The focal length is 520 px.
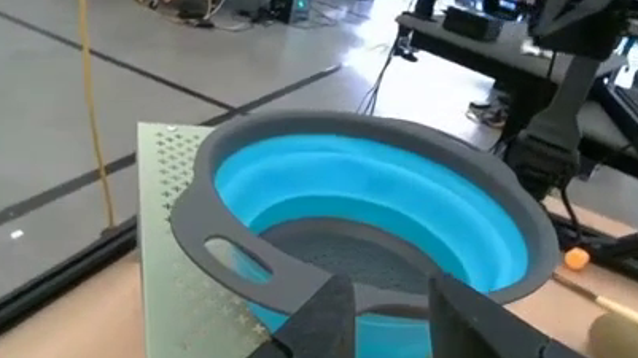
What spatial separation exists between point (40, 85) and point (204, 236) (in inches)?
126.22

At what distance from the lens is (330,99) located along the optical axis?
3645 mm

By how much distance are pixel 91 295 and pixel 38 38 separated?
3.667 metres

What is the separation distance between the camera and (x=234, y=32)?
15.102 feet

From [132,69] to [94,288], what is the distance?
3.216 meters

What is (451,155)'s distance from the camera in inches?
14.14

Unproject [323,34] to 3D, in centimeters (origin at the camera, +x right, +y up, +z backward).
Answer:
(5.4, 142.6, -515.7)

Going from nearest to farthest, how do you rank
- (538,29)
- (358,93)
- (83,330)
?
(538,29) < (83,330) < (358,93)

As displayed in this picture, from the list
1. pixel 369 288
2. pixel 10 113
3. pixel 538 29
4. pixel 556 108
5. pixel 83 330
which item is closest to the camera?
pixel 369 288

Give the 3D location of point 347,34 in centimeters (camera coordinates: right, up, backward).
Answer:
(29.3, 144.1, -520.1)

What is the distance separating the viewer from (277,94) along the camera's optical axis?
3.506m

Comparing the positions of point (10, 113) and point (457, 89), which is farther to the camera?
point (457, 89)

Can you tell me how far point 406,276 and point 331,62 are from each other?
4168 mm

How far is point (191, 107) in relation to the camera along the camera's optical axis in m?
3.115

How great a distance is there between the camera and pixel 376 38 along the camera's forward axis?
517.4 cm

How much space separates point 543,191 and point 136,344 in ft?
1.861

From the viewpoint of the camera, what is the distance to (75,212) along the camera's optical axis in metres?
2.049

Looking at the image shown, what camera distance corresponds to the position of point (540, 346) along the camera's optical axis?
0.229ft

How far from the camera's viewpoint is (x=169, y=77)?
340.6 cm

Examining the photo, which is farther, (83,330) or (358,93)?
(358,93)

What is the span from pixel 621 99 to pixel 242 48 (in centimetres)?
340.4

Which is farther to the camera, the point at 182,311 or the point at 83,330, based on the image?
the point at 83,330

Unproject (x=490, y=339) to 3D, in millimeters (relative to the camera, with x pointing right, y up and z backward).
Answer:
(25, -23, -73)
